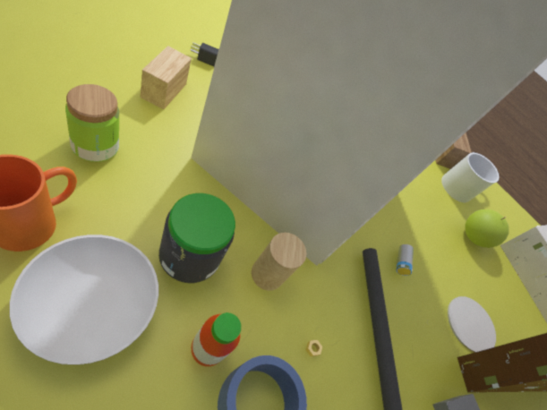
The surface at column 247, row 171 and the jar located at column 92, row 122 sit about 8.7 inches from each other.
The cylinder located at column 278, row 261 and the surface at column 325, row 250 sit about 4.4 inches from each other.
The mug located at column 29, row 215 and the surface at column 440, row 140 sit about 17.5 inches from each other.
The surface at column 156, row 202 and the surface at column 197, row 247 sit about 6.6 inches from each other.
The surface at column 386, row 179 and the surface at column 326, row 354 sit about 10.5 inches from each other.
